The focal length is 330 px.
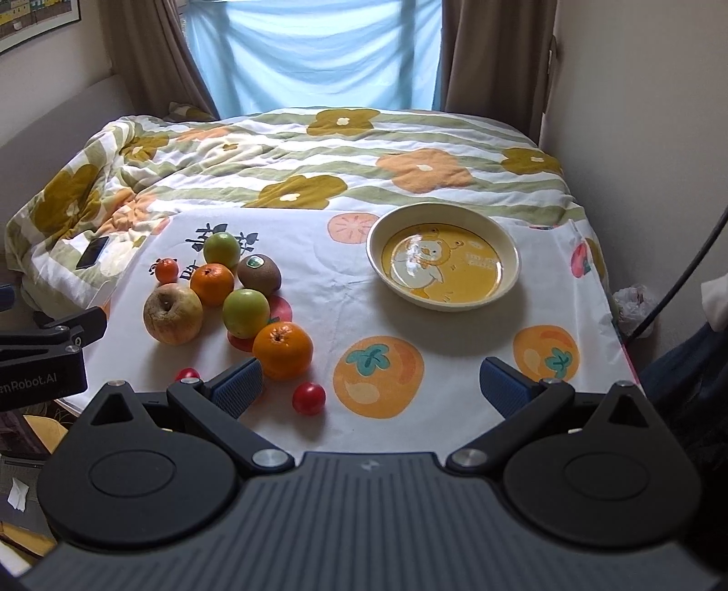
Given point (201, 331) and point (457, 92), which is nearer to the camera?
point (201, 331)

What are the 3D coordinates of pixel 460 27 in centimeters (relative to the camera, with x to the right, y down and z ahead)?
(39.6, -107.3, 111.5)

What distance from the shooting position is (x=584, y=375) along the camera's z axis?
31.4 centimetres

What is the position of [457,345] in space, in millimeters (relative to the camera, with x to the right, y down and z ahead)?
(99, 72, 360)

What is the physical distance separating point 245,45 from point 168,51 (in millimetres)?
420

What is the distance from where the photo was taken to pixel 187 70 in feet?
4.367

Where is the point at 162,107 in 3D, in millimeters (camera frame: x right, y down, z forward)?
(-1162, -972, 1479)

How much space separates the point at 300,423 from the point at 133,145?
55.44 inches

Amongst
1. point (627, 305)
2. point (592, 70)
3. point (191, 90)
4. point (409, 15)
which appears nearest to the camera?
point (627, 305)

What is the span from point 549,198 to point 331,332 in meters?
0.775

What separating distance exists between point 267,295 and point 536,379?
330 millimetres

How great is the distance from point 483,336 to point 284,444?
0.796ft

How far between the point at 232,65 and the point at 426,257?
1649 mm

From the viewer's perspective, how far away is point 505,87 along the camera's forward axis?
1.300 meters

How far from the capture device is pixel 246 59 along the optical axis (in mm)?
1394

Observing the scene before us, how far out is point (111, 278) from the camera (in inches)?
26.69

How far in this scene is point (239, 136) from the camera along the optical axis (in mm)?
1175

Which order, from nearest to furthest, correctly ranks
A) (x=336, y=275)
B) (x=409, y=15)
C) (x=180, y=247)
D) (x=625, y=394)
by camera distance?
1. (x=625, y=394)
2. (x=336, y=275)
3. (x=180, y=247)
4. (x=409, y=15)

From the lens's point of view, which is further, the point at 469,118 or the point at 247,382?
the point at 469,118

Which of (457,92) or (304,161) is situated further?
(457,92)

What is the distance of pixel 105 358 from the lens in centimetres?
33.6

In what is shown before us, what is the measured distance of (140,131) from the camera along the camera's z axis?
119.7 cm

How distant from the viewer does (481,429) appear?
0.957ft
